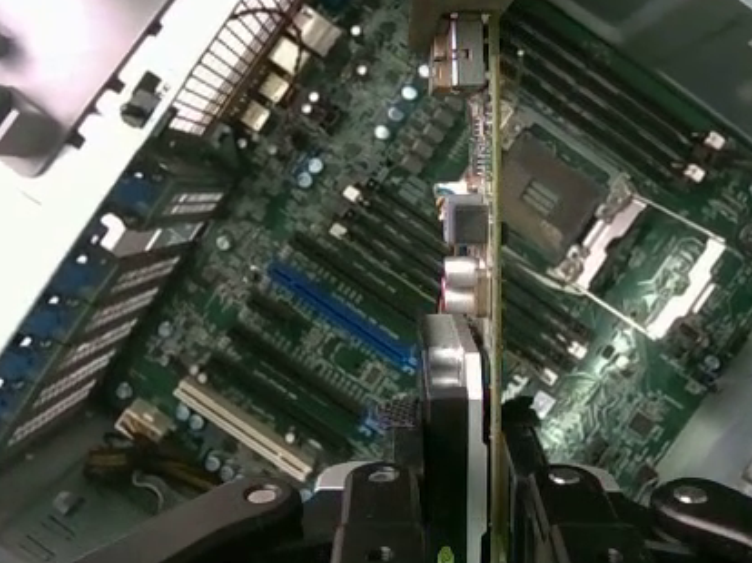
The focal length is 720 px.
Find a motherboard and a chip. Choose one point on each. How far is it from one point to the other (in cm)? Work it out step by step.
Motherboard: at (647, 253), depth ≈ 40.0 cm
Chip: at (551, 198), depth ≈ 39.7 cm
Offset across the image ≈ 6.3 cm
Depth offset = 40.0 - 39.7 = 0.3 cm
Total distance = √(offset across the image² + depth offset²) = √(6.3² + 0.3²) = 6.3 cm
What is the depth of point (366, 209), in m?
0.393
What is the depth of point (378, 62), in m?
0.396
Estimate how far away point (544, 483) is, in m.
0.111
